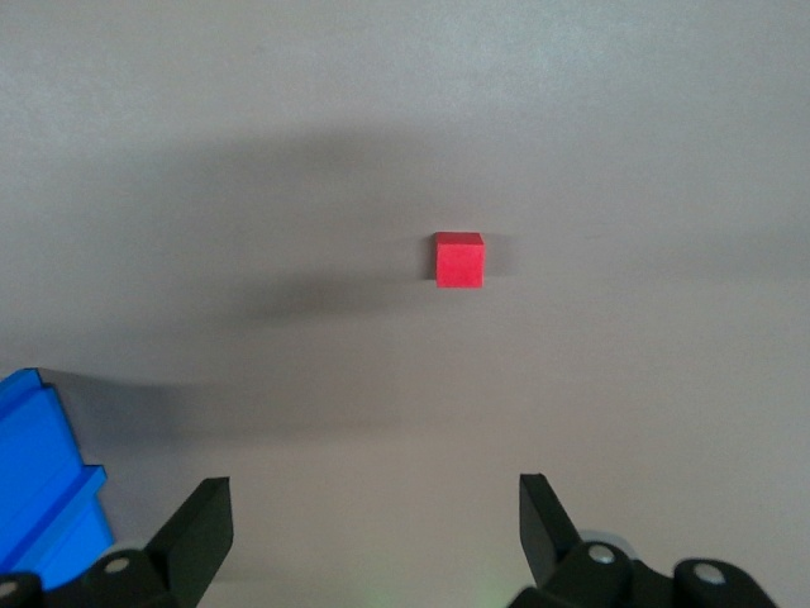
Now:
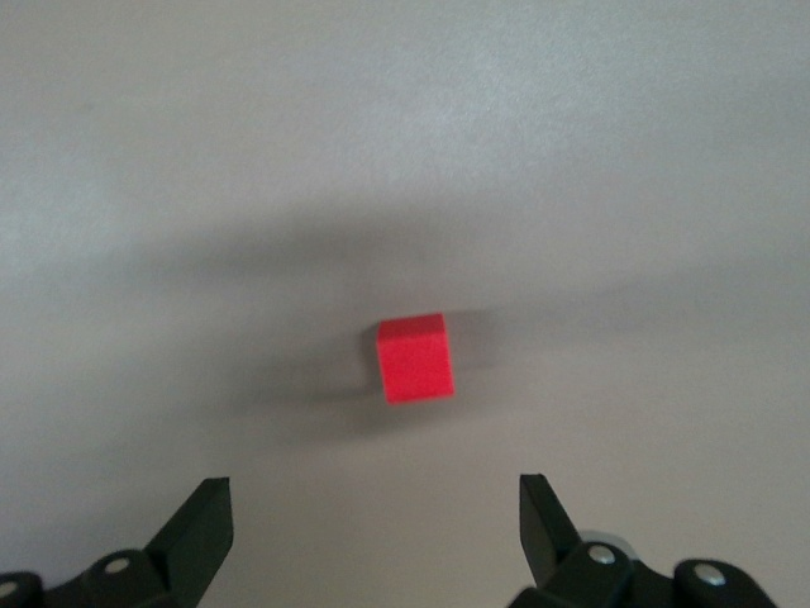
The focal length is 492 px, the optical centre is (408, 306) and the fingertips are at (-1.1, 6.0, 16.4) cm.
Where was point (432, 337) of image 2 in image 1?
[473, 248]
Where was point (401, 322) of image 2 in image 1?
[451, 235]
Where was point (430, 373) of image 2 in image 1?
[468, 271]
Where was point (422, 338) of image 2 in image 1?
[465, 248]
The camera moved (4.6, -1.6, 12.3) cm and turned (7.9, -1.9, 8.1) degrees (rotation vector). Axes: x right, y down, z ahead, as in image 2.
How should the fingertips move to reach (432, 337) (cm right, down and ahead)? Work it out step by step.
Match in image 1: (473, 248)
Lens distortion: small
With the camera's turn undone = (473, 248) rotated by (-7.9, 1.9, -8.1) degrees = (485, 306)
Disparity in x = 485 - 432 = 53 px
Pixels from centre = 485 - 408 = 77 px
Depth = (focal length * move right - pixels from centre * move ahead) / disparity = (492 * 4.6 - 77 * 12.3) / 53 = (2263.2 - 947.1) / 53 = 1316.1 / 53 = 24.8 cm
Right of the camera = (x - centre x) * depth / focal length = (432 - 408) * 24.8 / 492 = 1.2 cm
Down from the camera = (y - centre y) * depth / focal length = (337 - 306) * 24.8 / 492 = 1.6 cm
Offset = (right, down, depth) - fingertips = (1.2, 1.6, 24.8) - (-1.1, 6.0, 16.4) = (2.3, -4.4, 8.4) cm
Is that point where the fingertips would close? no
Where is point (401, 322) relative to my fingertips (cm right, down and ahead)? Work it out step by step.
Match in image 1: (451, 235)
Lens distortion: small
With the camera's turn undone = (451, 235) rotated by (-7.9, 1.9, -8.1) degrees = (461, 297)
Disparity in x = 461 - 401 = 60 px
Pixels from centre = 461 - 408 = 53 px
Depth = (focal length * move right - pixels from centre * move ahead) / disparity = (492 * 4.6 - 53 * 12.3) / 60 = (2263.2 - 651.9) / 60 = 1611.3 / 60 = 26.9 cm
Right of the camera = (x - centre x) * depth / focal length = (401 - 408) * 26.9 / 492 = -0.4 cm
Down from the camera = (y - centre y) * depth / focal length = (322 - 306) * 26.9 / 492 = 0.9 cm
Offset = (right, down, depth) - fingertips = (-0.4, 0.9, 26.9) - (-1.1, 6.0, 16.4) = (0.7, -5.1, 10.5) cm
Is that point where the fingertips would close? no
